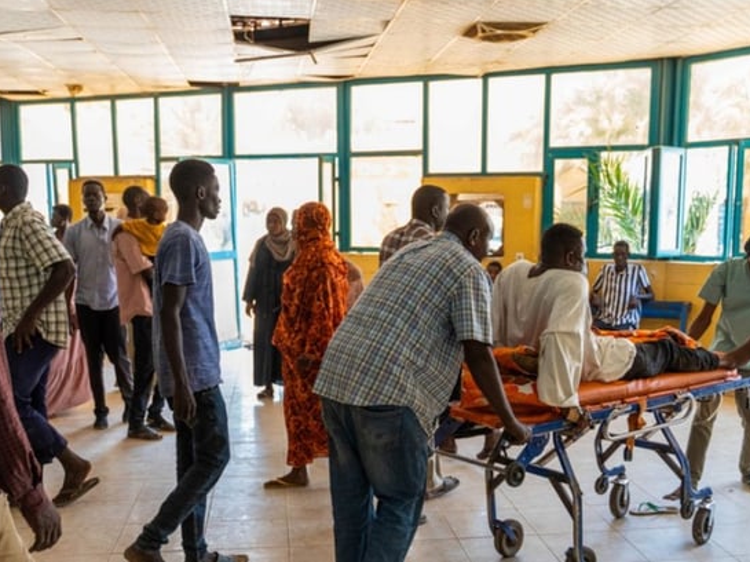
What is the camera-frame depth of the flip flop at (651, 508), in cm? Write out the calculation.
Edge pixels: (629, 510), (678, 510)
True size across the line of sight ~ 27.3 cm
Size in the image = 678 - 629 = 49 px
Focal length ~ 720 px
Distance from the camera = focal length * true size / size in the image = 720 * 27.3 / 49 = 401.1 cm
